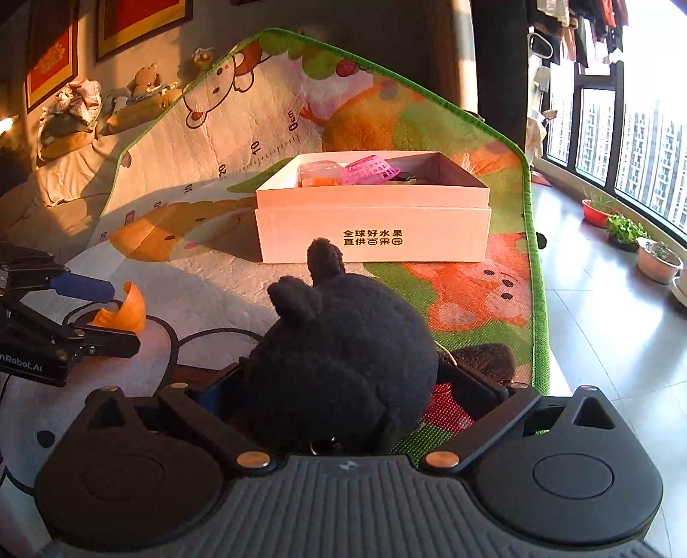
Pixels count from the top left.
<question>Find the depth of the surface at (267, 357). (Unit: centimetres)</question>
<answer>9.6 cm</answer>
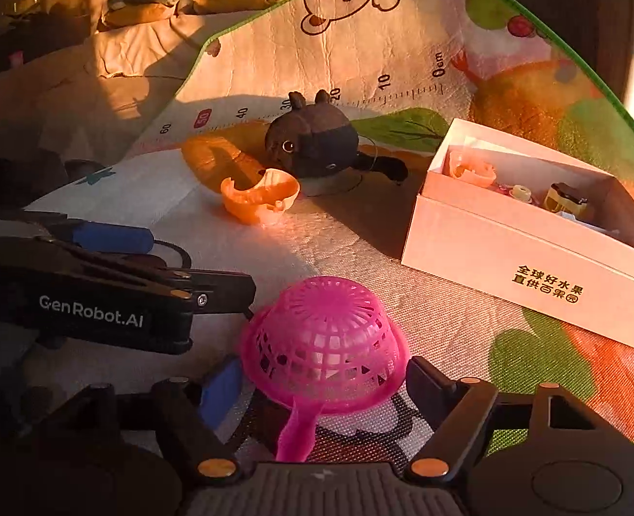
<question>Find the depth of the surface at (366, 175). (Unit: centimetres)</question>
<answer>34.6 cm</answer>
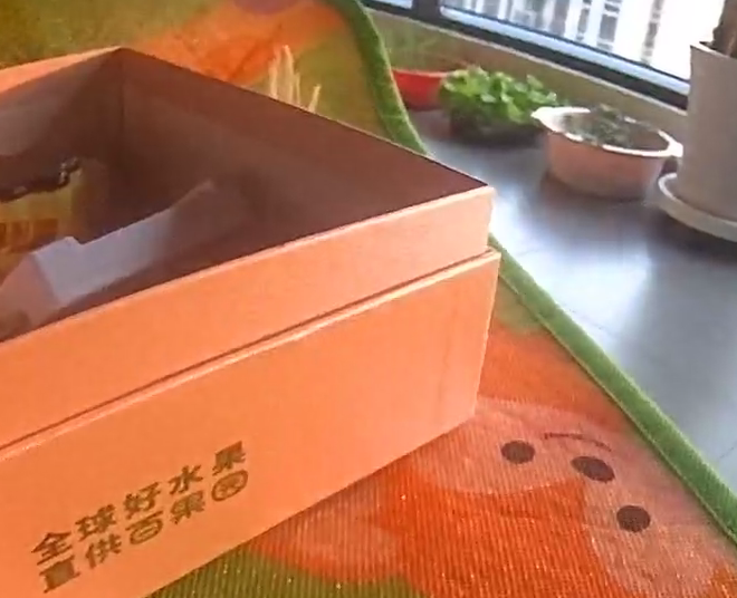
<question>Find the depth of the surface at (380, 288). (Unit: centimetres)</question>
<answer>17.6 cm</answer>
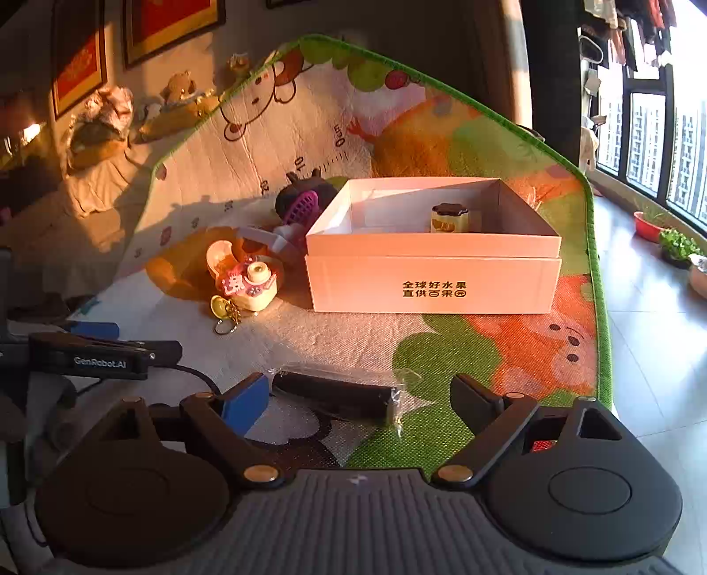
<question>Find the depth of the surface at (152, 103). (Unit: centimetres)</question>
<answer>119.0 cm</answer>
